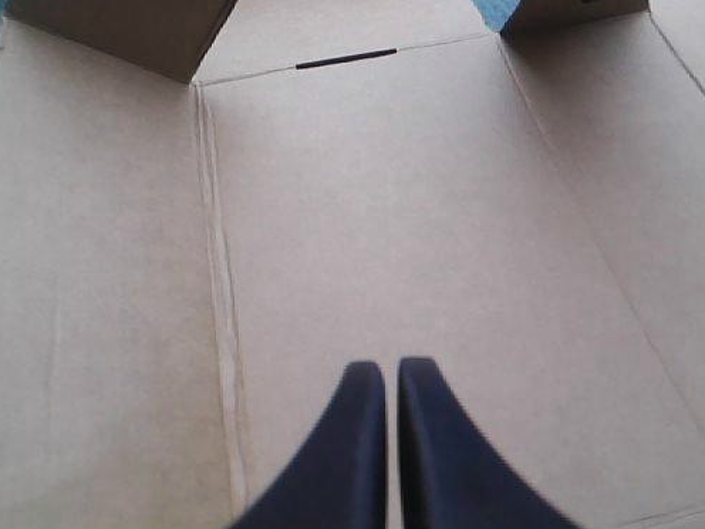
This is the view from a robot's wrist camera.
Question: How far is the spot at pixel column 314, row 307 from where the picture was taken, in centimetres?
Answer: approximately 29.5 centimetres

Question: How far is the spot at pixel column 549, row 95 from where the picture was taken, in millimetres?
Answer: approximately 382 millimetres

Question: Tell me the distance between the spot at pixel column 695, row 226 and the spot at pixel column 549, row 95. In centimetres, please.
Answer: approximately 10.8 centimetres

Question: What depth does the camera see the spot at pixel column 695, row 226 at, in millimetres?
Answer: approximately 325 millimetres

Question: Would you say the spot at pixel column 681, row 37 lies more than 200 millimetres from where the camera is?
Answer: yes

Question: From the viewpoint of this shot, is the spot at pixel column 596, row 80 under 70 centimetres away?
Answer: yes

